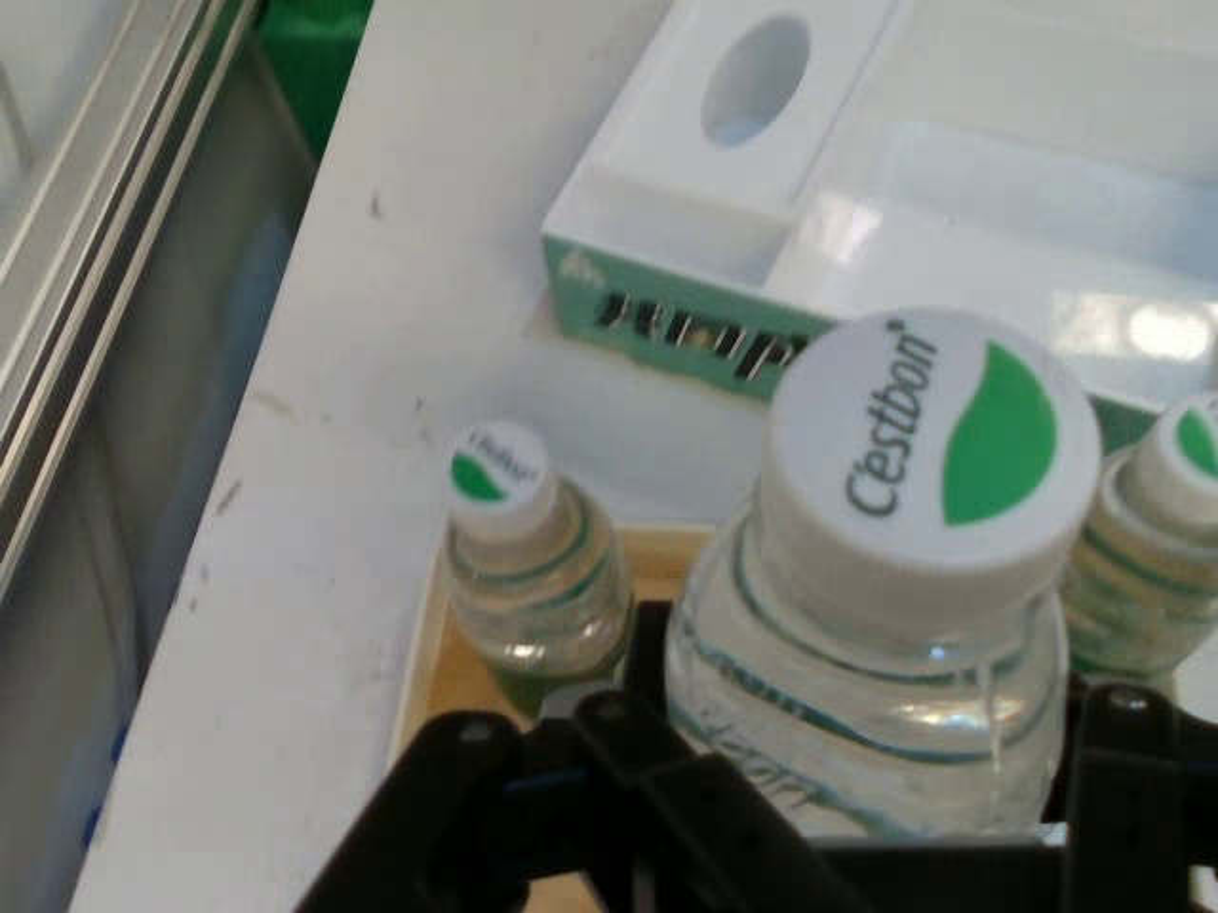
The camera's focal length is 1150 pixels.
What does the bottle near (530, 560) measure across (inches)?
Roughly 2.2 in.
Quick check: width of the smooth white cap near (501, 474) (inches)?
Roughly 1.2 in.
How far is the bottle near (530, 560) from me, looking through this camera (inches)?
It's about 13.1 in away.
